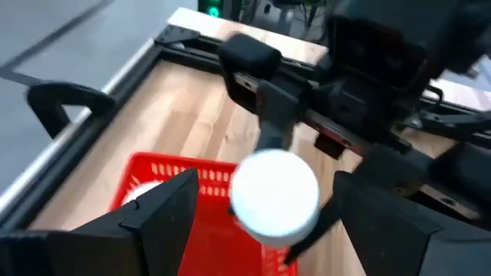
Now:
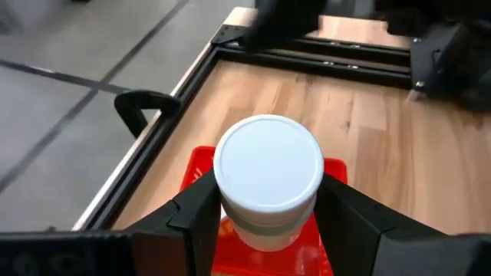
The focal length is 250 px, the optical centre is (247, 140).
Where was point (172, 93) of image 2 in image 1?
[104, 90]
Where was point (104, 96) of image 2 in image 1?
[8, 85]
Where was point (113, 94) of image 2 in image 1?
[21, 84]
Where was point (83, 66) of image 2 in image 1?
out of view
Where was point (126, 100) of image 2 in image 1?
[44, 92]
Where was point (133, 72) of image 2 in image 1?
[50, 61]
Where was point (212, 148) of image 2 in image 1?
[155, 155]
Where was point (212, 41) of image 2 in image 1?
[155, 40]
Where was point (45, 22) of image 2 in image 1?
out of view
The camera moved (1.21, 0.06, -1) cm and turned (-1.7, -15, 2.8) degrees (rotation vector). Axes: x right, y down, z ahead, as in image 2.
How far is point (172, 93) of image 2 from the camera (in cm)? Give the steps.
Same point in image 1: (104, 90)
Lens distortion: small
Without the rotation = (104, 90) rotated by (1.7, 15, -2.8) degrees = (178, 93)
Shift in x = 178 - 172 = 6 px, too small to triangulate
Estimated depth: about 38.2 cm
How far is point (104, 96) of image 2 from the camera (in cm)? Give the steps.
Same point in image 1: (8, 85)
Lens distortion: small
Without the rotation = (8, 85) rotated by (1.7, 15, -2.8) degrees = (107, 96)
Shift in x = 107 - 104 = 3 px, too small to triangulate
Estimated depth: about 170.1 cm
